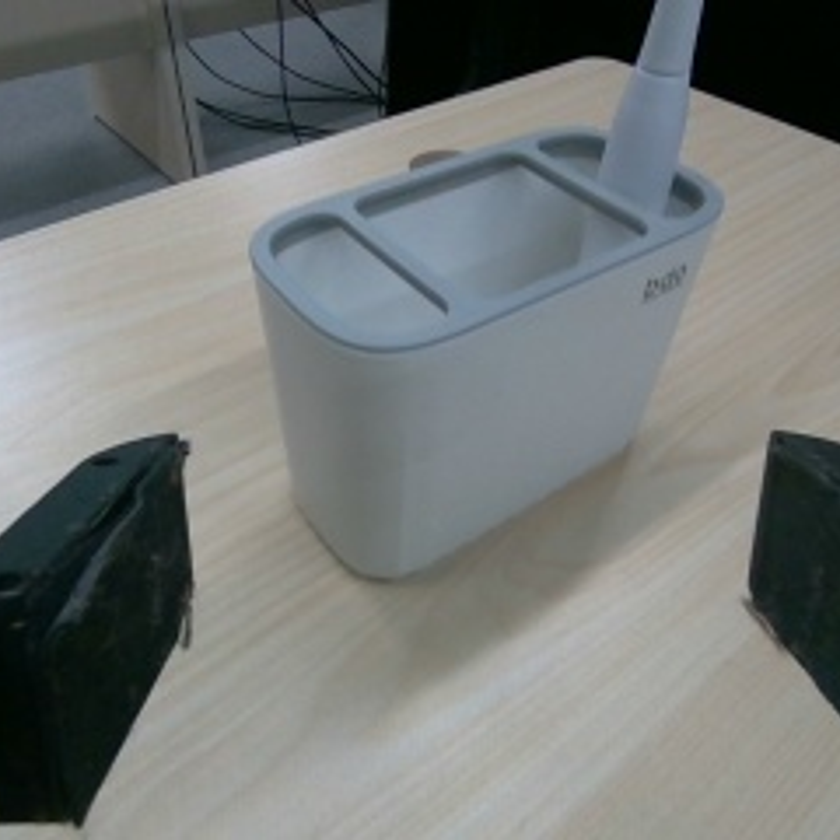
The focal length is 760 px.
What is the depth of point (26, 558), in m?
0.07
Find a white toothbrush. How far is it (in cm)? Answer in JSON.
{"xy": [656, 110], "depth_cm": 22.9}
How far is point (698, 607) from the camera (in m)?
0.27
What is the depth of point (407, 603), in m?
0.27
